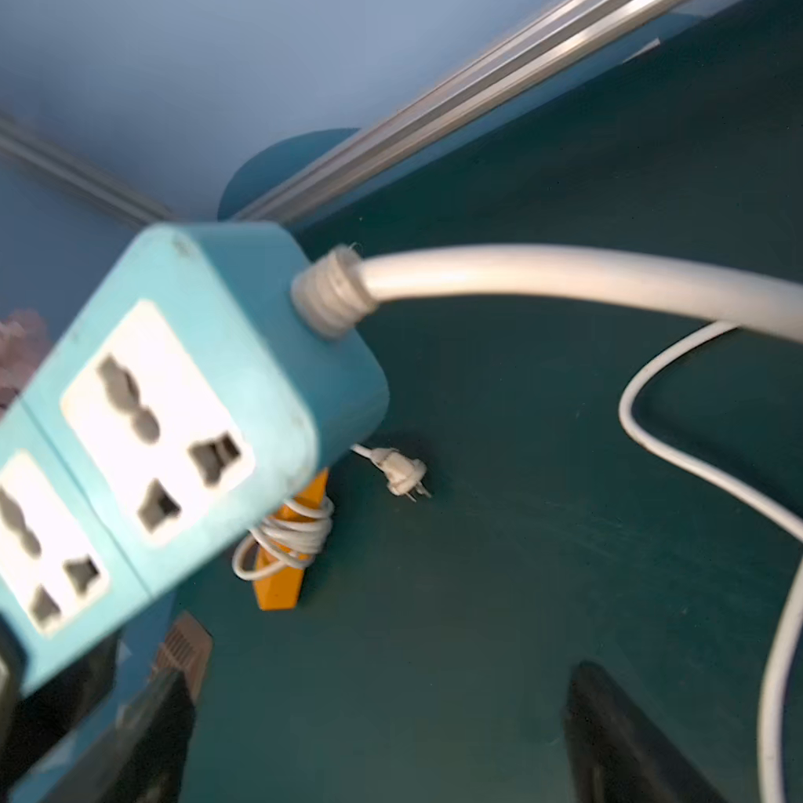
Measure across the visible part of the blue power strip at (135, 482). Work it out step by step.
Actual size ≈ 4.9 cm
Edges: (41, 367), (202, 563)
Apparent size = √((202 − 41)² + (563 − 367)²) = 254 px
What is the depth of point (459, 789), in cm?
34.5
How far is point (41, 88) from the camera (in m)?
0.602
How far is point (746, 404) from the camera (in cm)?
29.2
